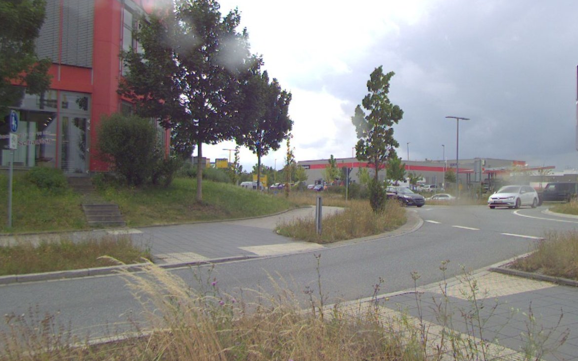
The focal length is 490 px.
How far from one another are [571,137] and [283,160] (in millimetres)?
35976

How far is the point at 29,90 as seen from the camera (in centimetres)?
1543

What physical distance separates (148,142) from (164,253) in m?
11.9

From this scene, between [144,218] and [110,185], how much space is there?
493cm

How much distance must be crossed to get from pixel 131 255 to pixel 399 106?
13900mm

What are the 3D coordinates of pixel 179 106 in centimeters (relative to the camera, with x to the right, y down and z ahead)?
(-382, -250, 1696)

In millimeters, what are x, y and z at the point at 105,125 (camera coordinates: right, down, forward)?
(-7588, -2177, 20069)

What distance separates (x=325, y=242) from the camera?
12.1m

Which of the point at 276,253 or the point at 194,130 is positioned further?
the point at 194,130

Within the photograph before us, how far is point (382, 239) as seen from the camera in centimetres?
1240

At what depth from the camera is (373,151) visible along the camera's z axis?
20640 mm

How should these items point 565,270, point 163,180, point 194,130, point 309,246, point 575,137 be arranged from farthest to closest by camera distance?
1. point 163,180
2. point 194,130
3. point 309,246
4. point 575,137
5. point 565,270

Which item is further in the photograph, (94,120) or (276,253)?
(94,120)

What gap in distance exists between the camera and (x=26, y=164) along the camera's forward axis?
1950cm

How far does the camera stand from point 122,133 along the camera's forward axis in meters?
20.0

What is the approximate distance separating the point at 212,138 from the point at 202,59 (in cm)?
309

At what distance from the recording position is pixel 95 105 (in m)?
22.4

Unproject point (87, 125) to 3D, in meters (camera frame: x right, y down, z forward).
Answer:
(-9.18, -2.42, 22.15)

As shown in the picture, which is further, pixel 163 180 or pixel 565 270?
pixel 163 180

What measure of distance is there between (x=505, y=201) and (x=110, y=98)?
77.2 feet

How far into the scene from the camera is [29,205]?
49.0 feet

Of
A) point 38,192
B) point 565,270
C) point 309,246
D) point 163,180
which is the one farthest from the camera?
point 163,180

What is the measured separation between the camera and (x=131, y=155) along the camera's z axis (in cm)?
2053
